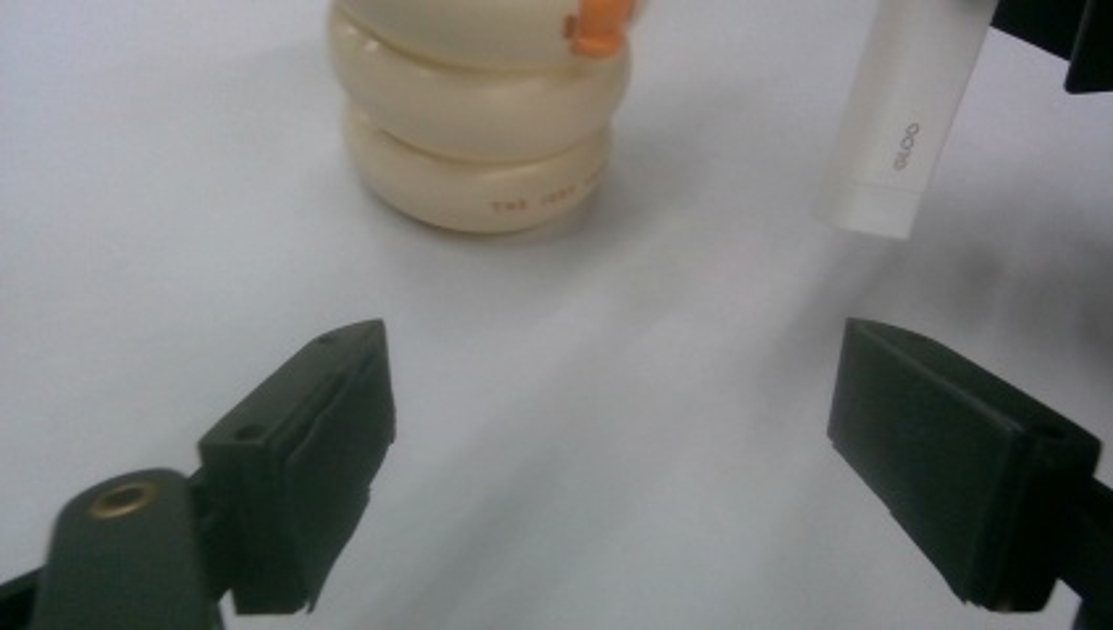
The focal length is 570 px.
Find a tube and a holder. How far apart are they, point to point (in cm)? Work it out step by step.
Tube: pixel (906, 119), depth ≈ 12.9 cm
Holder: pixel (479, 119), depth ≈ 16.7 cm
Offset across the image ≈ 10.4 cm
Depth offset = 16.7 - 12.9 = 3.8 cm
Straight-line distance = √(offset across the image² + depth offset²) = √(10.4² + 3.8²) = 11.1 cm
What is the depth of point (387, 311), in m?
0.186
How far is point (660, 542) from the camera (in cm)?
15.6
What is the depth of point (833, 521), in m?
0.167
